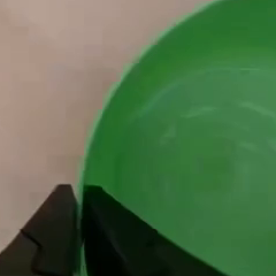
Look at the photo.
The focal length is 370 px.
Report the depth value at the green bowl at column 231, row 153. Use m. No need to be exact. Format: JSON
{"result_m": 0.15}
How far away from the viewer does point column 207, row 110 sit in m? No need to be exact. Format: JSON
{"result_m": 0.14}
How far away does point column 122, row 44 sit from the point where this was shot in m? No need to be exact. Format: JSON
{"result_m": 0.14}
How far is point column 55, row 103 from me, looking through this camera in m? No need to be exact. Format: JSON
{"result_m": 0.14}
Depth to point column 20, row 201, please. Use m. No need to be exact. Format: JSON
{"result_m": 0.15}
